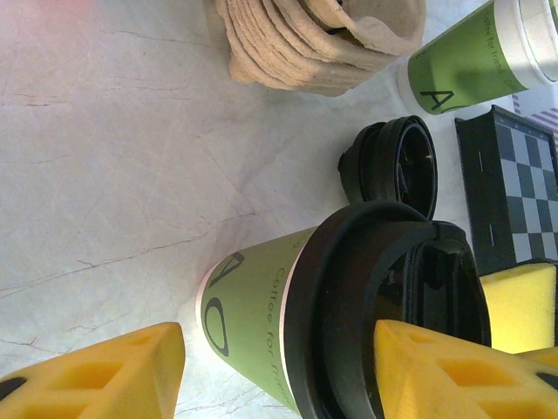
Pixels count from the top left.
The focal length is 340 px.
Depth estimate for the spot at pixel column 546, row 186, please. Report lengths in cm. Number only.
42.4
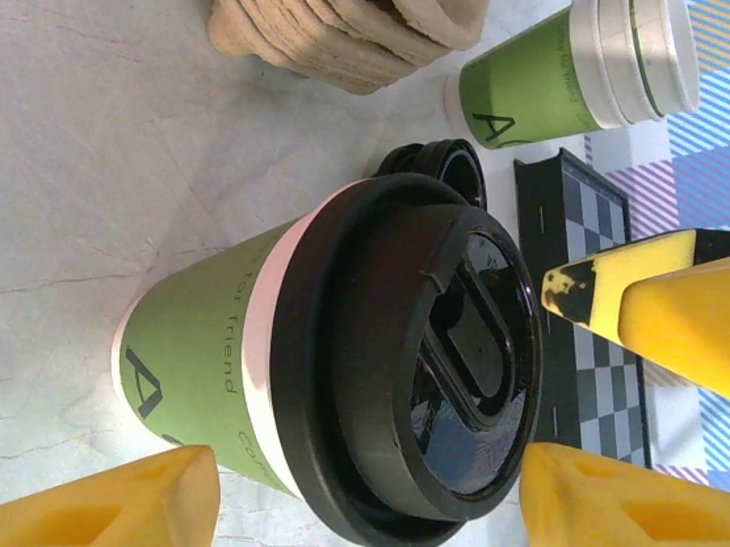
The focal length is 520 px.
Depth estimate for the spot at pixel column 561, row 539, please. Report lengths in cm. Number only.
7.6
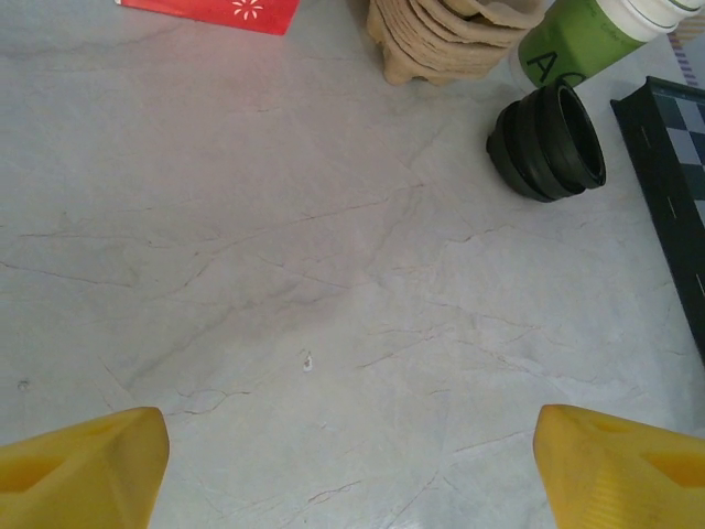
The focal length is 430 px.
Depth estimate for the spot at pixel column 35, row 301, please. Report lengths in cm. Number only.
20.5
